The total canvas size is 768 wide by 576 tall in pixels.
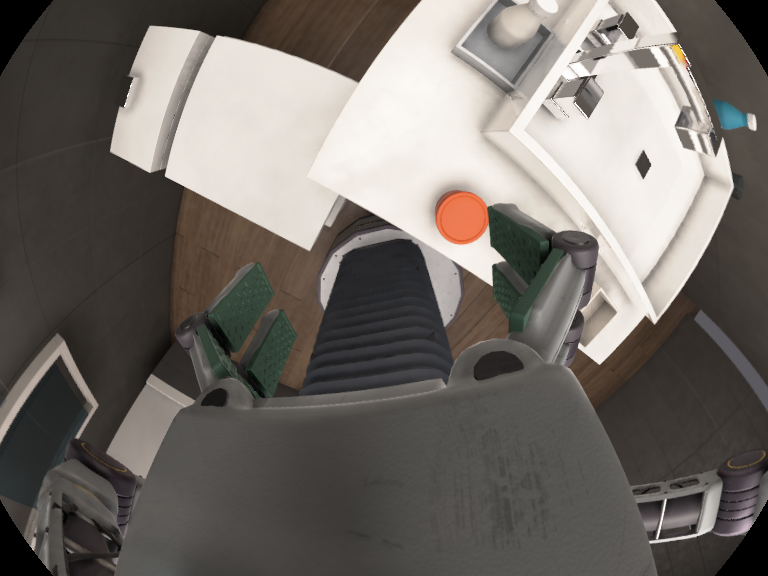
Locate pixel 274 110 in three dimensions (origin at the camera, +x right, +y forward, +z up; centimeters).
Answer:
(-21.5, 40.6, 34.8)

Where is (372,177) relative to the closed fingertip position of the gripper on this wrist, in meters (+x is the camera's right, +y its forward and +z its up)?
(-0.014, 0.227, 0.154)

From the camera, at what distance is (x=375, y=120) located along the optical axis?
31.3cm

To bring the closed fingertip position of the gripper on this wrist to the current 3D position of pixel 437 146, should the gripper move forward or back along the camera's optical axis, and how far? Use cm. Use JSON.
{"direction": "forward", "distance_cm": 20.1}

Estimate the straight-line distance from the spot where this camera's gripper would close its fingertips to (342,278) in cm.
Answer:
64.2

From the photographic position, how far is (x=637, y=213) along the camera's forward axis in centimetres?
34.6

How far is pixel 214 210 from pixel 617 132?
149.7 centimetres

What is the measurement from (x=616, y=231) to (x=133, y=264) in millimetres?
1703

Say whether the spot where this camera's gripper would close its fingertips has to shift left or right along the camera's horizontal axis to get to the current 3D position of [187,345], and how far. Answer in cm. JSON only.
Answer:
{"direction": "left", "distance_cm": 7.1}

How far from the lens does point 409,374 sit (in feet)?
1.32

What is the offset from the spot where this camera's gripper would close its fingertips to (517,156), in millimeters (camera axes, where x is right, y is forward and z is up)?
(185, 169, 175)

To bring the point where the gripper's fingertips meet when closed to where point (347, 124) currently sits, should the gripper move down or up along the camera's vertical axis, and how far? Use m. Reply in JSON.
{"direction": "up", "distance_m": 0.222}

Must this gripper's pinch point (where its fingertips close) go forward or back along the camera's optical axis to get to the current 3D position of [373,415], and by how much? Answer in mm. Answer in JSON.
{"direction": "back", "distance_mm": 94}

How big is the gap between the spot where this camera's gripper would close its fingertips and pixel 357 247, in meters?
0.81

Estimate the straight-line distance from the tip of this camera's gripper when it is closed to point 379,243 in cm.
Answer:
79.1

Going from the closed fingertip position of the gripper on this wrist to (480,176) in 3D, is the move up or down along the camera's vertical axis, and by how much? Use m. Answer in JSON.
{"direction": "up", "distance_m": 0.161}

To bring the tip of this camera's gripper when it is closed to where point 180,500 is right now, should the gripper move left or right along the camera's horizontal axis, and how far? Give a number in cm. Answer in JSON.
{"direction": "left", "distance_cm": 3.0}

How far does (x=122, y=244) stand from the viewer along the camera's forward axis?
2.335 ft

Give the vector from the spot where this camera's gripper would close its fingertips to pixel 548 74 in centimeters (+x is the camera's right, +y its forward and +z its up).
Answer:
(18.9, 5.9, 23.7)

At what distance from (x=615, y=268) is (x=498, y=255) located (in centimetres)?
26.1
